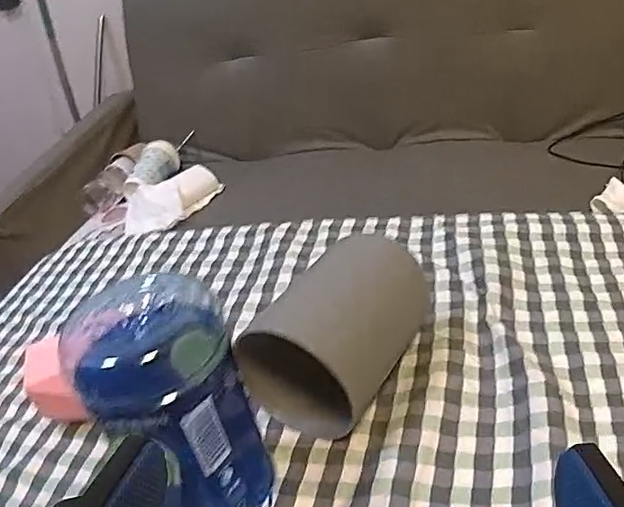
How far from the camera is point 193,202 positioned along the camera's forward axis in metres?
1.03

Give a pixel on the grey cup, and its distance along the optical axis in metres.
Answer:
(332, 338), 0.248 metres

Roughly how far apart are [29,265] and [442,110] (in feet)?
2.82

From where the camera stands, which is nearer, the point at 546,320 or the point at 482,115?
the point at 546,320

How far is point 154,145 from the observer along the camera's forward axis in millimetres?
1160

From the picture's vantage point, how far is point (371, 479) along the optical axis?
246mm

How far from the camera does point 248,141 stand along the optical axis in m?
1.21

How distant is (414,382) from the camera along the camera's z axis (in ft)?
0.96

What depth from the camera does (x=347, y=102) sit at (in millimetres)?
1129

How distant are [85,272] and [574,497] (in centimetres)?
46.9

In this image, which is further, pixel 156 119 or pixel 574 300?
pixel 156 119

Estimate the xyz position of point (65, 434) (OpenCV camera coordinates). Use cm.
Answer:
(-15.5, 10.9, 30.8)

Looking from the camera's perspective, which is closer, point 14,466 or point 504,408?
point 504,408

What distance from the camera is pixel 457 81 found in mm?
1054

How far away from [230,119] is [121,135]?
27.2 centimetres

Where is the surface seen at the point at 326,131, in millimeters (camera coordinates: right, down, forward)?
(28, -258, 1159)

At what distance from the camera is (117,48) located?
131.9cm

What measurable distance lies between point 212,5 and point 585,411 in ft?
3.73

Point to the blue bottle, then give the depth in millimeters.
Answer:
[175, 401], 197 millimeters
